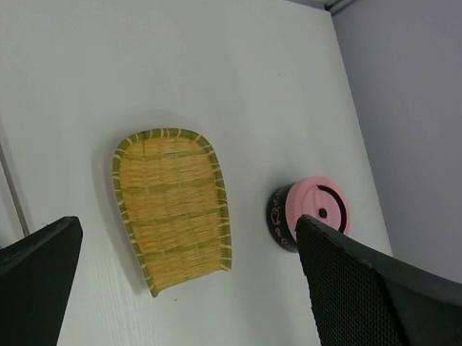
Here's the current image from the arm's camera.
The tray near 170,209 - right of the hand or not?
no

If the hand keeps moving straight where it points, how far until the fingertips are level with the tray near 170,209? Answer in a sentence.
The fingertips would draw level with the tray near 170,209 after a forward move of 22 cm.

